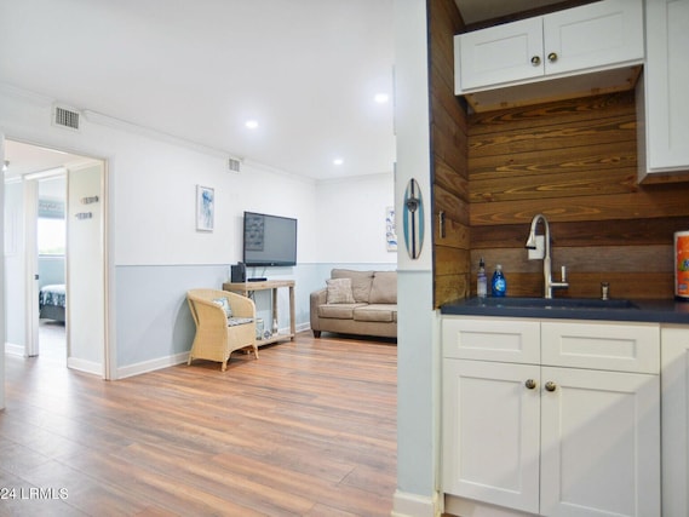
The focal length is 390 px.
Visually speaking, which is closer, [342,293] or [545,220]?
[545,220]

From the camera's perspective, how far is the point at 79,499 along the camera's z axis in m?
1.86

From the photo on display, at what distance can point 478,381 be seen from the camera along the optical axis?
1548mm

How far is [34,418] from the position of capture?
287 centimetres

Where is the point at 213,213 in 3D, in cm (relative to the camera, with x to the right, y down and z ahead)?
(-158, -54, 479)

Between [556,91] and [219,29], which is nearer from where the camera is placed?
[556,91]

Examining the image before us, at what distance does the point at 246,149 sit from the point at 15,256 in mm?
3255

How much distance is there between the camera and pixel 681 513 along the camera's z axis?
4.17 feet

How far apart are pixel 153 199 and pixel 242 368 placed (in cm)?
200

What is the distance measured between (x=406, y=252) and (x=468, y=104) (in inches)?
38.9

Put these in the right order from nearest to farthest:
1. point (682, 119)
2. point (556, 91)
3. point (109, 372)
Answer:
point (682, 119) → point (556, 91) → point (109, 372)

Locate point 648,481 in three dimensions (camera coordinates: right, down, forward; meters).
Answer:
(1.04, 0.76, 1.29)

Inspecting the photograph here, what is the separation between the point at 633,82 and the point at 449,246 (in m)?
1.12

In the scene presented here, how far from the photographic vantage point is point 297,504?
1.76m

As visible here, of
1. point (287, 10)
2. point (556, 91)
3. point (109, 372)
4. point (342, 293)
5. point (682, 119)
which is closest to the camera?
point (682, 119)

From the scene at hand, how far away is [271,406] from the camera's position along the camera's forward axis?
2983 mm

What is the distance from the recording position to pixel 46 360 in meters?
4.67

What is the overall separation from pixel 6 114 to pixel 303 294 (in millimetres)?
4181

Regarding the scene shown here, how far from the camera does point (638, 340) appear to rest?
132 centimetres

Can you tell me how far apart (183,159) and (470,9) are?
3504 mm

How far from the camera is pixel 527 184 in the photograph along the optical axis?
2.01 metres

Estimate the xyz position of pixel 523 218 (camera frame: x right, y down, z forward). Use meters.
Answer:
(0.94, -0.21, 2.01)

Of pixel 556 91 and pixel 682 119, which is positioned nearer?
pixel 682 119
